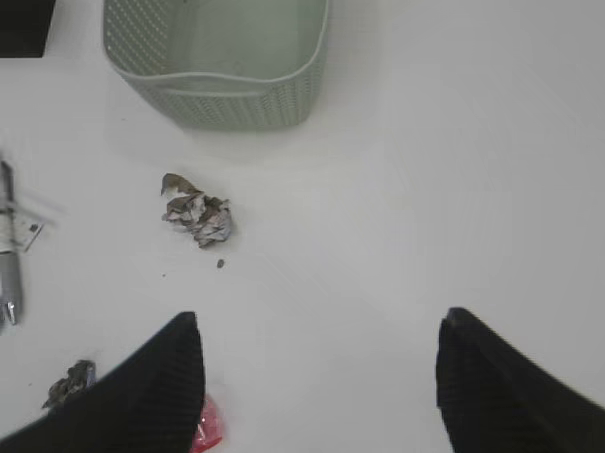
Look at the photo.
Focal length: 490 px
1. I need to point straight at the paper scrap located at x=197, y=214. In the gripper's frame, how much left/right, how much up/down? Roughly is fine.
The in-plane displacement from the gripper axis to the paper scrap located at x=197, y=214 amounts to 9 centimetres left and 7 centimetres down.
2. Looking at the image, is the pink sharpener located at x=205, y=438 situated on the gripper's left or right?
Left.
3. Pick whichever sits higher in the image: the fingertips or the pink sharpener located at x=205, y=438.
The fingertips are higher in the image.
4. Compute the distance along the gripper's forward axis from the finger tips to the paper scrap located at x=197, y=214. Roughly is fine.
About 24 centimetres along the axis.
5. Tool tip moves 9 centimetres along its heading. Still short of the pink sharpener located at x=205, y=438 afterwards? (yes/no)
Yes
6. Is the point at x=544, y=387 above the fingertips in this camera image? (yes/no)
No.
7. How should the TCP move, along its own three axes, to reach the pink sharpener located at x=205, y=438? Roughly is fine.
Move 7 centimetres left, 19 centimetres down and 14 centimetres forward.
